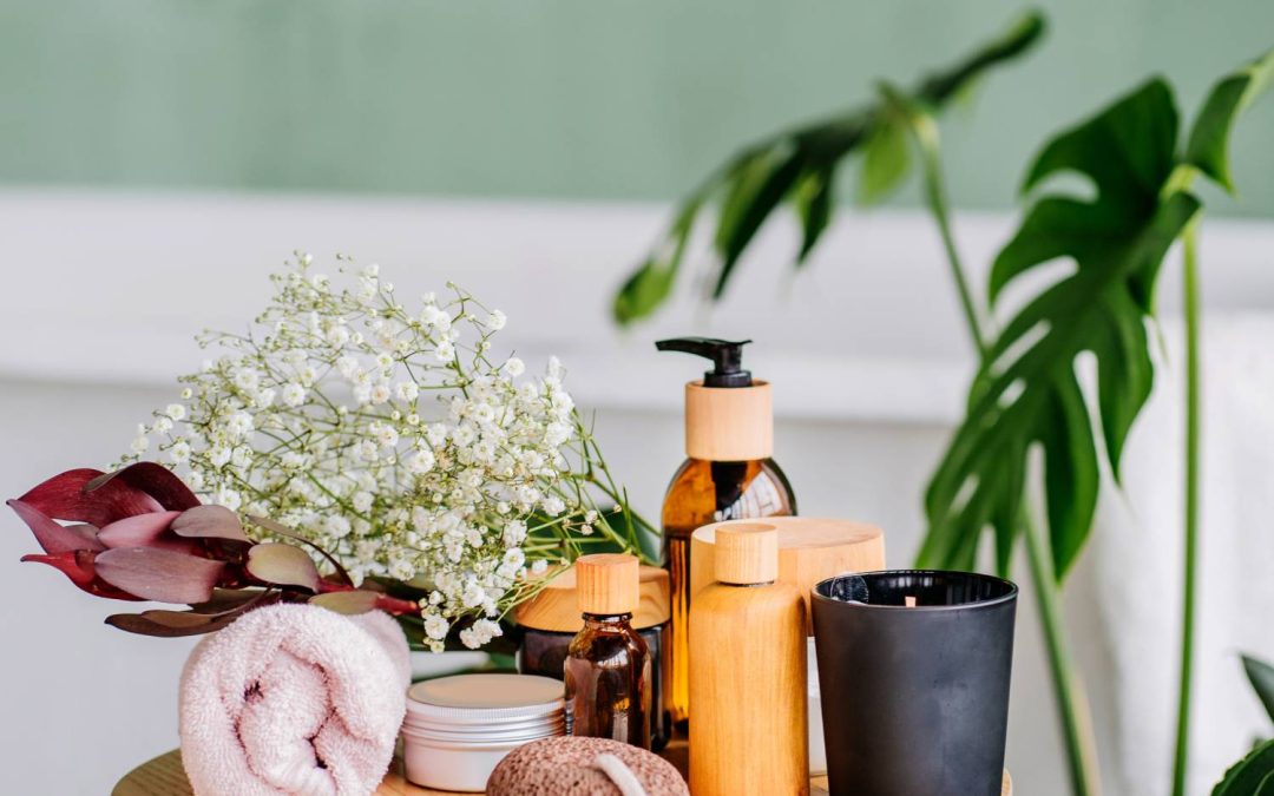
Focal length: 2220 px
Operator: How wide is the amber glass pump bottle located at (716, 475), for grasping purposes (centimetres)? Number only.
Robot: 5.1
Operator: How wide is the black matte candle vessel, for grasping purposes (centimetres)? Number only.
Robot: 8.5
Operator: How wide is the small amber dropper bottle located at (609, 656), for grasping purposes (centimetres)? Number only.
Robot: 3.4
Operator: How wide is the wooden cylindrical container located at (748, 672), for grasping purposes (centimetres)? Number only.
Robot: 4.6
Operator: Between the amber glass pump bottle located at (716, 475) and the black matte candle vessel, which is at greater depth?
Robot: amber glass pump bottle
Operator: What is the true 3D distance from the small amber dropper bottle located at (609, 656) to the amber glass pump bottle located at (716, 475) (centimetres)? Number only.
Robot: 10.3
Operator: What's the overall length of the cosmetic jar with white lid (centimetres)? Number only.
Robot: 7.1
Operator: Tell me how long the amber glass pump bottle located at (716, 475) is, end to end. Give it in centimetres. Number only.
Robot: 17.1
